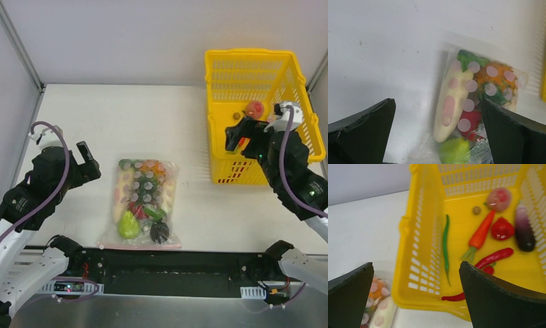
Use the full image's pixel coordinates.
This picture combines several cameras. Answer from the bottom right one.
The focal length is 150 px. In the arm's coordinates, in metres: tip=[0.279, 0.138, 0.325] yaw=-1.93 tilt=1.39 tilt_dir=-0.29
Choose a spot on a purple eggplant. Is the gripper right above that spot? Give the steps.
Purple eggplant: pixel (525, 230)
Spot straight below the gripper: (453, 303)
Gap right in the picture: about 0.219 m
Gap up in the picture: about 0.172 m
Picture right, in the arm's axes = (cos(yaw), sin(yaw)) = (cos(-1.93), sin(-1.93)) = (-0.352, -0.936)
Picture up, in the arm's axes = (-sin(yaw), cos(yaw)) = (0.936, -0.352)
Move = gap right * picture right + gap up * picture up = 0.219 * (-0.352, -0.936) + 0.172 * (0.936, -0.352) = (0.084, -0.266) m
New position = tip + move = (0.279, 0.138) + (0.084, -0.266) = (0.363, -0.128) m
Length of the move = sqrt(0.084^2 + (-0.266)^2) = 0.279 m
Lined up (within 0.02 m)? 0.279 >= 0.02, so no
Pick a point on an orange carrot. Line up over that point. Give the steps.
Orange carrot: pixel (480, 233)
Spot straight below the gripper: (453, 303)
Gap right in the picture: about 0.107 m
Gap up in the picture: about 0.189 m
Picture right, in the arm's axes = (cos(yaw), sin(yaw)) = (cos(-1.93), sin(-1.93)) = (-0.352, -0.936)
Picture up, in the arm's axes = (-sin(yaw), cos(yaw)) = (0.936, -0.352)
Move = gap right * picture right + gap up * picture up = 0.107 * (-0.352, -0.936) + 0.189 * (0.936, -0.352) = (0.139, -0.167) m
New position = tip + move = (0.279, 0.138) + (0.139, -0.167) = (0.418, -0.029) m
Length of the move = sqrt(0.139^2 + (-0.167)^2) = 0.217 m
Lined up already (within 0.02 m)? 0.217 >= 0.02, so no
